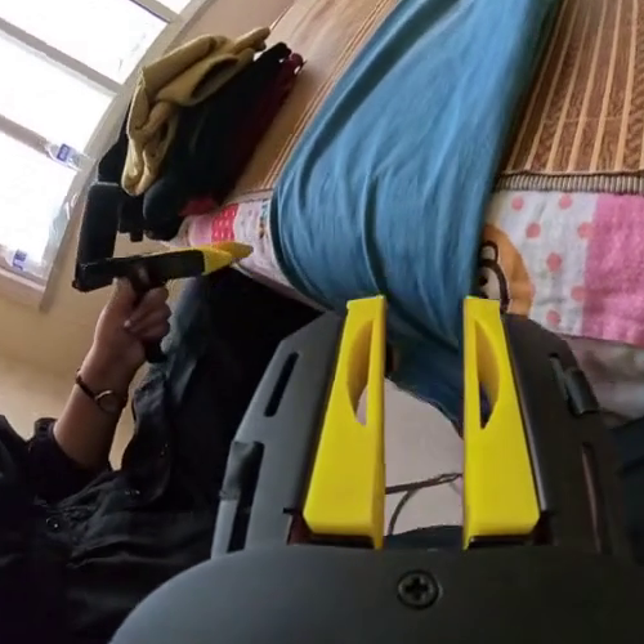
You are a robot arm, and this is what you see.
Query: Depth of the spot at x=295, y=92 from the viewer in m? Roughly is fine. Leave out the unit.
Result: 0.53
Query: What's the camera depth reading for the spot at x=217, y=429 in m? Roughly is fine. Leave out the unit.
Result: 0.45
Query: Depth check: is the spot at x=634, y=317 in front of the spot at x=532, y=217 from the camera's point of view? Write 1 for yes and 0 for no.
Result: 1
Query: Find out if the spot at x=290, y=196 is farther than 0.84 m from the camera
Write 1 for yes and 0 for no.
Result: 0
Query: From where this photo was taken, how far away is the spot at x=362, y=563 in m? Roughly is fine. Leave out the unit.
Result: 0.05
